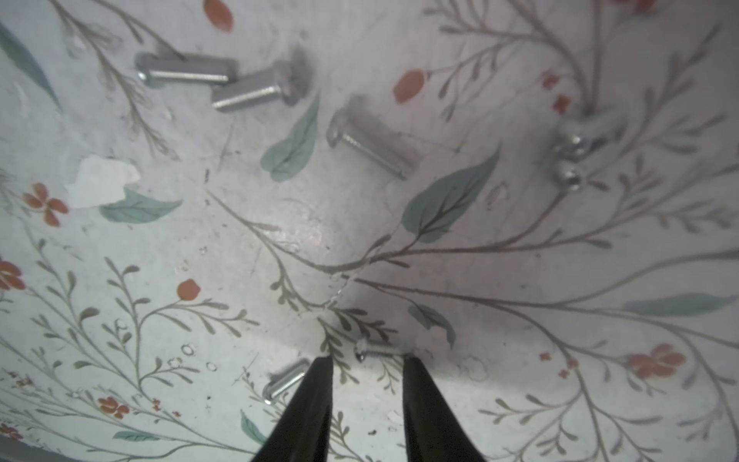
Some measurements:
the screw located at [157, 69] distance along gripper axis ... 0.7 inches
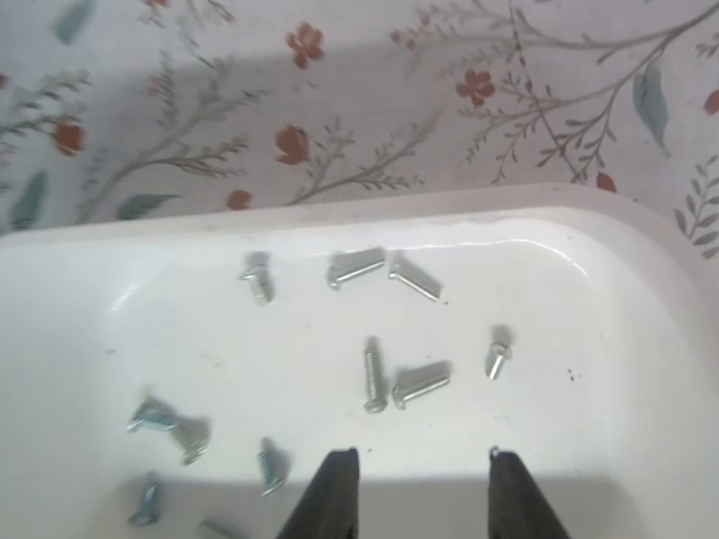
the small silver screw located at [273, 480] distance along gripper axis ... 2.4 inches
